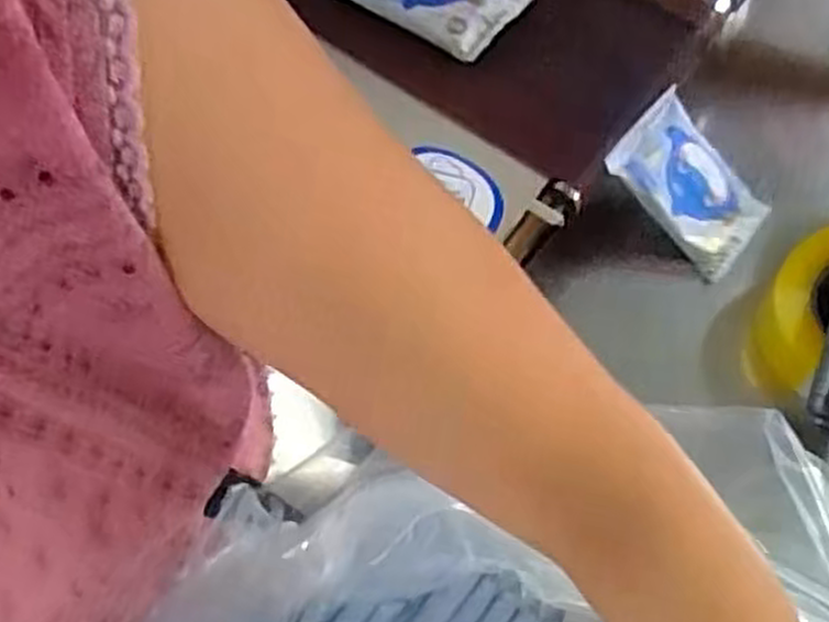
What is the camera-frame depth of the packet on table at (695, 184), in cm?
70.7
